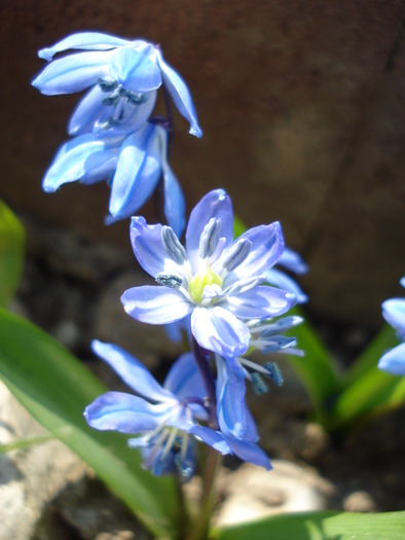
1. How long is the scilla siberica flower at (164, 415) in reality? In centimetres, please.
Probably 3.5 centimeters.
2. Looking at this photo, what's the depth of the flower center at (201, 284)? In centimetres, please.
Close to 12.4 centimeters.
3. length the flower petal at (172, 190) please
In centimetres, please.
Estimated 1.9 centimeters.
4. Say which is more distant from the camera: the flower cluster at (184, 276) or the green leaf at (314, 367).
I'd go with the green leaf.
5. Tell me which of the scilla siberica flower at (164, 415) and the stone at (270, 492) sits nearer to the lens.
The scilla siberica flower sits closer.
6. Need to know how long the flower cluster at (184, 276) is before moving on. In centimetres, please.
My estimate is 6.8 centimeters.
